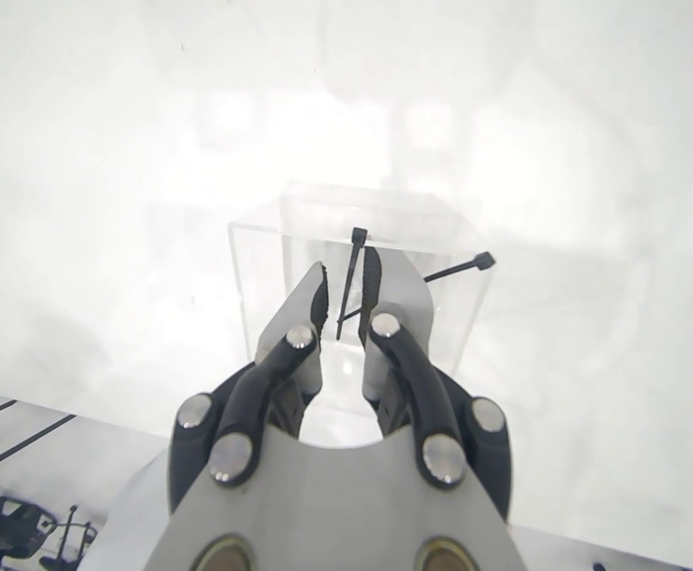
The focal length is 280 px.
d_depth(point (306,115), point (380,336)) - 2.8 centimeters
